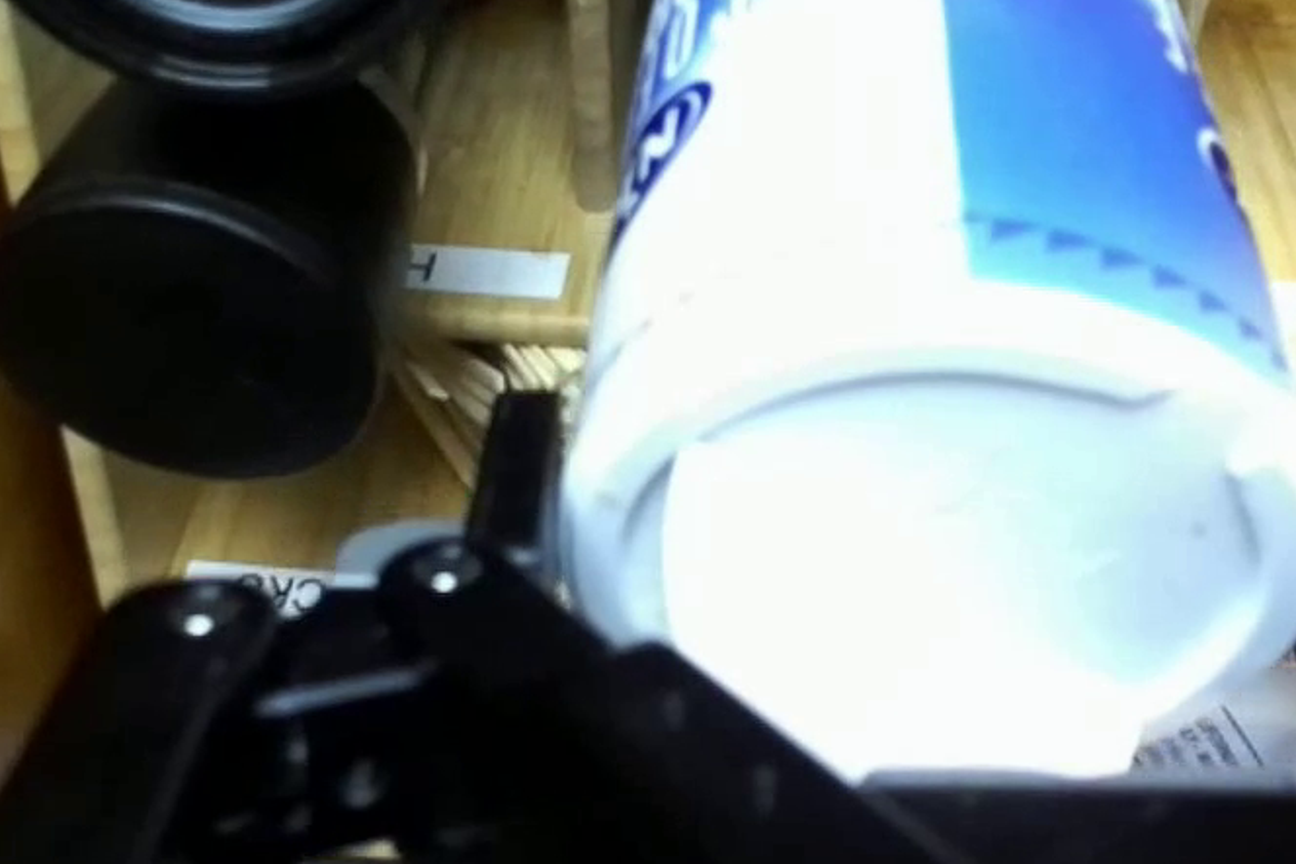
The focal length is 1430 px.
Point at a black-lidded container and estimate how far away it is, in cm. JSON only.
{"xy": [192, 274], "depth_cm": 19.7}
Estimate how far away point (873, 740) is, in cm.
14.3
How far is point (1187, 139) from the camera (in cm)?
15.2
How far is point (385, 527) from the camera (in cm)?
31.5
